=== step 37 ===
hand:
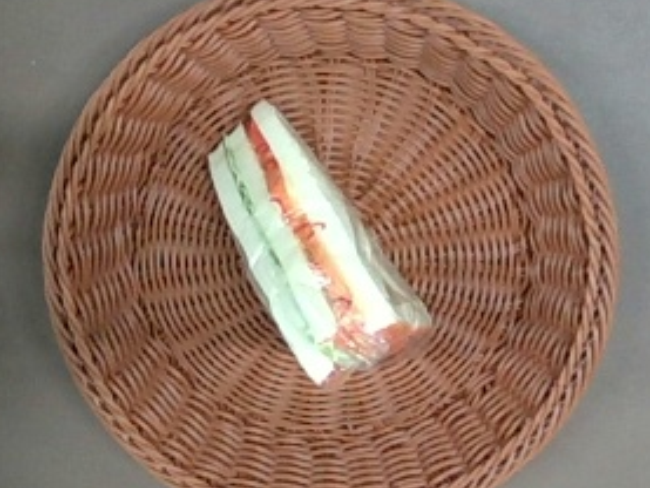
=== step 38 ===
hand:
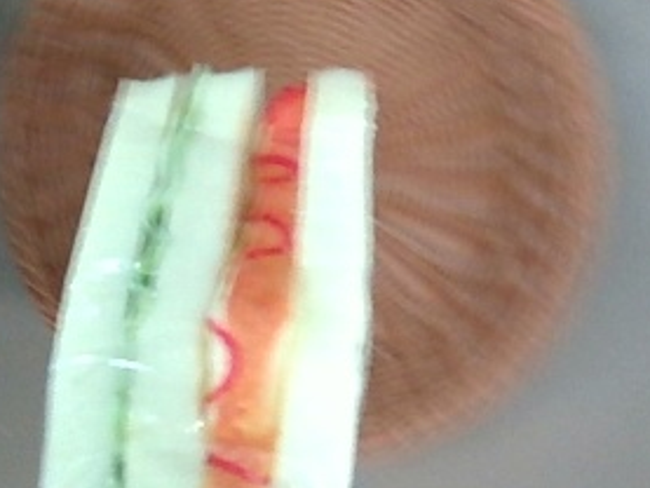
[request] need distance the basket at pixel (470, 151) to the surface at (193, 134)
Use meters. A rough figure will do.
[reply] About 0.32 m apart.
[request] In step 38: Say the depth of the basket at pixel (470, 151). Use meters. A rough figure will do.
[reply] I'd estimate 0.46 m.
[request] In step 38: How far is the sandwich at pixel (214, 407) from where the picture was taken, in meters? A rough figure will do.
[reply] That's 0.12 m.
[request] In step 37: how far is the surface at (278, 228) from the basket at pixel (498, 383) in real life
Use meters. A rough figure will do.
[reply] Around 0.16 m.
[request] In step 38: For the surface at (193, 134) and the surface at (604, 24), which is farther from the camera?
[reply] The surface at (604, 24) is farther.
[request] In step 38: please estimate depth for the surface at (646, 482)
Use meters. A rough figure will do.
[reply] That's 0.50 m.
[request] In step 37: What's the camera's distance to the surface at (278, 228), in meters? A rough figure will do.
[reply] Close to 0.44 m.
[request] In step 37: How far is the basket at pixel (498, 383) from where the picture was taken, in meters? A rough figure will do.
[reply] Looks like 0.50 m.
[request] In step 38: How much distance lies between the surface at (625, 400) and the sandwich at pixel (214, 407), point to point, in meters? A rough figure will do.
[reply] It comes to 0.41 m.
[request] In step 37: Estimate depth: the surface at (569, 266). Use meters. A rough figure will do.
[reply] It's roughly 0.48 m from the lens.
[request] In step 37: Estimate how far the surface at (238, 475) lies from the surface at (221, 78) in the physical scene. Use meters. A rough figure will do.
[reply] Around 0.22 m.
